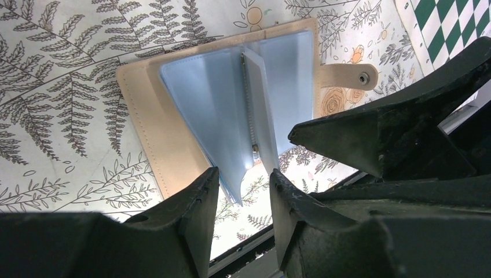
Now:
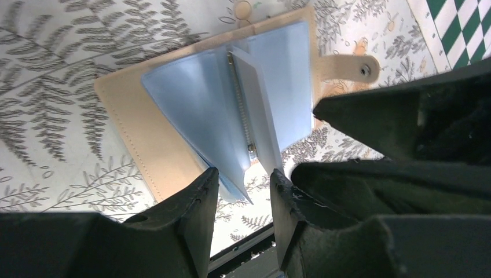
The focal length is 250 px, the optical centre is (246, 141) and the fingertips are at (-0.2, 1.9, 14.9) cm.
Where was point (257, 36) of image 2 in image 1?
[267, 40]
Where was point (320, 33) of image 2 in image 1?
[322, 40]
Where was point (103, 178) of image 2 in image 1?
[121, 174]
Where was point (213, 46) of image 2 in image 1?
[228, 46]
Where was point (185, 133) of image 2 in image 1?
[196, 130]
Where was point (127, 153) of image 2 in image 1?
[143, 149]
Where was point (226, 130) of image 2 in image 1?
[233, 129]
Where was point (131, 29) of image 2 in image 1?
[154, 30]
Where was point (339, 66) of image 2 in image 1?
[338, 75]
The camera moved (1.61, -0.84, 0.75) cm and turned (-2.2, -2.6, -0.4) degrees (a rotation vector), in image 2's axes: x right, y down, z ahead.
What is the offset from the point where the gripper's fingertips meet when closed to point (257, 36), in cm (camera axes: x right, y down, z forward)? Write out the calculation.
Same point in image 1: (267, 40)
Lens distortion: small
Corrected for the turn = (267, 40) rotated by (2.2, 2.6, 0.4) degrees = (280, 28)
Shift in x = 280 - 257 = 23 px
Pixels from centre = 280 - 246 = 34 px
Depth = (focal length * move right - pixels from centre * move ahead) / shift = (250 * 1.61 - 34 * 0.75) / 23 = (402.5 - 25.5) / 23 = 377 / 23 = 16.4 cm
Right of the camera = (x - centre x) * depth / focal length = (257 - 246) * 16.4 / 250 = 0.7 cm
Down from the camera = (y - centre y) * depth / focal length = (36 - 141) * 16.4 / 250 = -6.9 cm
From the fingertips = (right, down, depth) - fingertips = (0.7, -6.9, 16.4) - (-0.2, 1.9, 14.9) = (0.9, -8.8, 1.5) cm
Is that point where the fingertips would close? no
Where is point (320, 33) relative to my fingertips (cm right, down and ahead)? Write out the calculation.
Same point in image 1: (322, 40)
Lens distortion: small
Corrected for the turn = (322, 40) rotated by (2.2, 2.6, 0.4) degrees = (337, 28)
Shift in x = 337 - 320 = 17 px
Pixels from centre = 337 - 246 = 91 px
Depth = (focal length * move right - pixels from centre * move ahead) / shift = (250 * 1.61 - 91 * 0.75) / 17 = (402.5 - 68.25) / 17 = 334.25 / 17 = 19.7 cm
Right of the camera = (x - centre x) * depth / focal length = (320 - 246) * 19.7 / 250 = 5.8 cm
Down from the camera = (y - centre y) * depth / focal length = (33 - 141) * 19.7 / 250 = -8.5 cm
From the fingertips = (right, down, depth) - fingertips = (5.8, -8.5, 19.7) - (-0.2, 1.9, 14.9) = (6.0, -10.4, 4.8) cm
Is that point where the fingertips would close? no
